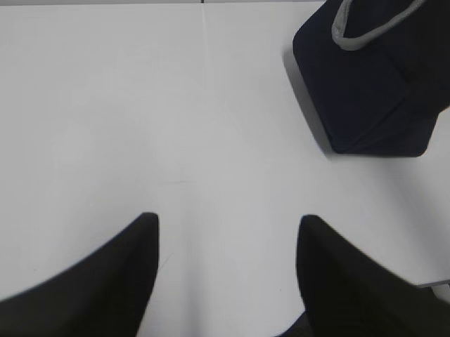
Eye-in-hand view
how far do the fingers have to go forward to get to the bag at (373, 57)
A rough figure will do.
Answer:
The forward distance from the fingertips along the tool axis to the bag at (373, 57) is 30 cm.
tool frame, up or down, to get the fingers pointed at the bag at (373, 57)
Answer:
In the tool frame, pointing straight at the bag at (373, 57) requires the gripper to move up.
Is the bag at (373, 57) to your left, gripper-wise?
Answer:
no
